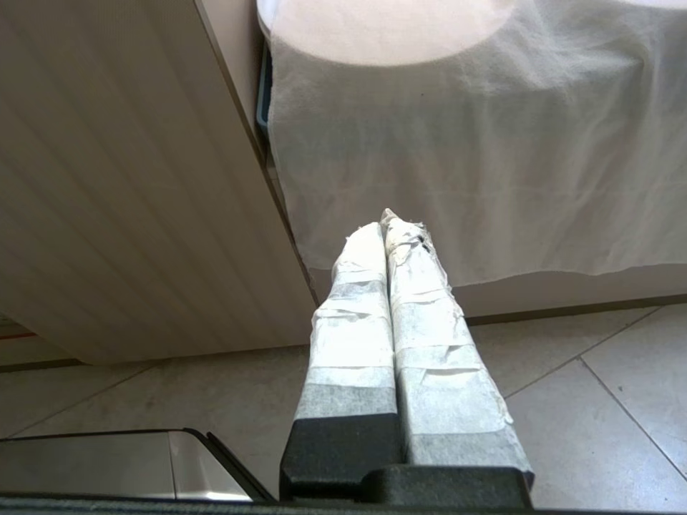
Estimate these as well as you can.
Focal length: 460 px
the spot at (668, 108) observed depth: 0.394 meters.
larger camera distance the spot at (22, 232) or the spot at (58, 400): The spot at (58, 400).
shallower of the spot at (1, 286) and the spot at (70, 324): The spot at (1, 286).
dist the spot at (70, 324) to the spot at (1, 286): 0.110 meters.
